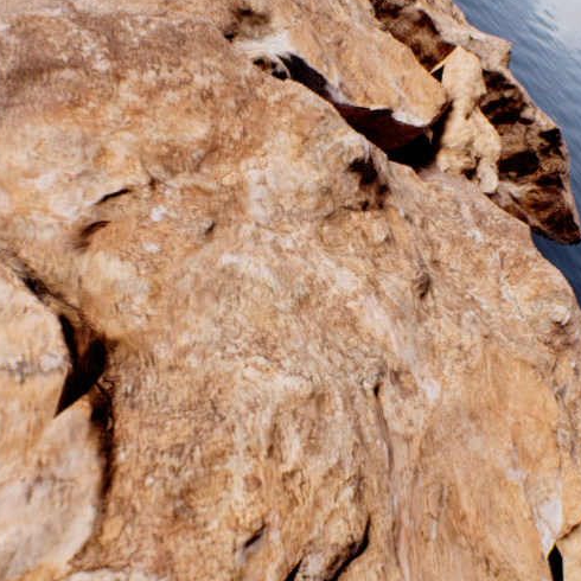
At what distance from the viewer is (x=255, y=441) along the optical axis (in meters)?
12.7

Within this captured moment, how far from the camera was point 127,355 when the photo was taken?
45.8 ft

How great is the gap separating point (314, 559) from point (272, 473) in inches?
132

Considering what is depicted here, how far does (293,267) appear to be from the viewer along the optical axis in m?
19.2

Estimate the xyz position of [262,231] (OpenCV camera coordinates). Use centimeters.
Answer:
(-139, -303, 1944)

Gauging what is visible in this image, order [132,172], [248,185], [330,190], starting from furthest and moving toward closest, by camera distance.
[330,190]
[248,185]
[132,172]

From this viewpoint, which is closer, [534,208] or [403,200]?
[403,200]

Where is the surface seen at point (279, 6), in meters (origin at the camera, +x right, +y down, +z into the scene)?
(-0.75, -19.94, 25.99)

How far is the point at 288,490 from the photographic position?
42.2 ft

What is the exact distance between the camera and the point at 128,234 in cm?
1605

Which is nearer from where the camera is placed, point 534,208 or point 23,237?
point 23,237

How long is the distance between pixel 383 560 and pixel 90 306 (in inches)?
557

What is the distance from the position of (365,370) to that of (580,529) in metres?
28.5

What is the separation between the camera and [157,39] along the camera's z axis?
1917cm

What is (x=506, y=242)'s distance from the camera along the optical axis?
36.9 metres

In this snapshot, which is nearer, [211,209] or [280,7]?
[211,209]

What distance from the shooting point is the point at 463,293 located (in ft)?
86.3

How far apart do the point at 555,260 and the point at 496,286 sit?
3922 centimetres

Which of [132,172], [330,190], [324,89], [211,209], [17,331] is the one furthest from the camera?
[324,89]

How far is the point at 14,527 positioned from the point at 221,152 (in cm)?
1669

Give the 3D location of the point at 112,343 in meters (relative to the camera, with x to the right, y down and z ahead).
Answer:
(-6.32, 1.86, 13.94)

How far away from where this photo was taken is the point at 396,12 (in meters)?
47.0

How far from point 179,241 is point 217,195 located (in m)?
3.45
